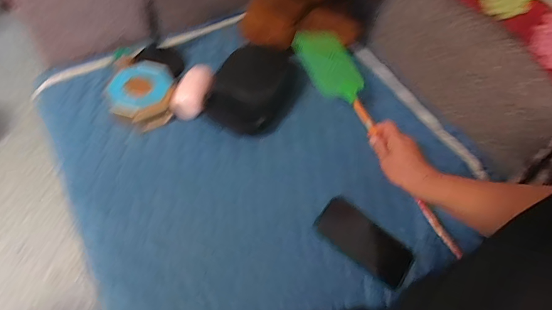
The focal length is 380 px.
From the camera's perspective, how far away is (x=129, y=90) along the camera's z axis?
707mm

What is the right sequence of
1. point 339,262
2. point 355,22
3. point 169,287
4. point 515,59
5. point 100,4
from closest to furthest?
point 169,287
point 339,262
point 515,59
point 100,4
point 355,22

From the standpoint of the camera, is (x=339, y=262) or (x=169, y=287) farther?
(x=339, y=262)

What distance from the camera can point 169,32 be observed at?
2.765 feet

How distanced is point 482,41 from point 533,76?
11.0 cm

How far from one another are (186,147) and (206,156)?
4.4cm

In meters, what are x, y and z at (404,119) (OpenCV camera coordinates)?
(0.266, -0.074, 0.797)

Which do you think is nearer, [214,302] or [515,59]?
[214,302]

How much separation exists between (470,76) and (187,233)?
61.9 cm

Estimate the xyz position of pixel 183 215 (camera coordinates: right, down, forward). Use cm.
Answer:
(-16.1, 10.4, 64.1)

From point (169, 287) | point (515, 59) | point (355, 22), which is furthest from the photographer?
point (355, 22)

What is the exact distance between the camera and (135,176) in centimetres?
66.9

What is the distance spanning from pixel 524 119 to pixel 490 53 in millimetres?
135

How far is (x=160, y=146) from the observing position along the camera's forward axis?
705mm

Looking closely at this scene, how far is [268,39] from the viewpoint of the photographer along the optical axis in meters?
0.88

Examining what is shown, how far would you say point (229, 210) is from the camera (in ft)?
2.11

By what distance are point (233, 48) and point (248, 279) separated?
0.52 metres

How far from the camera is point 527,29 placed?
65.3 cm

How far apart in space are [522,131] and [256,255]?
1.742 ft

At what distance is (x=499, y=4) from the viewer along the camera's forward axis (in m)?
0.68

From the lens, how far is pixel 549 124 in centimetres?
67.3

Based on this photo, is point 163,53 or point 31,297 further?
point 31,297

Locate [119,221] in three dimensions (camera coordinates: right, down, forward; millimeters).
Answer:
(-263, 112, 616)
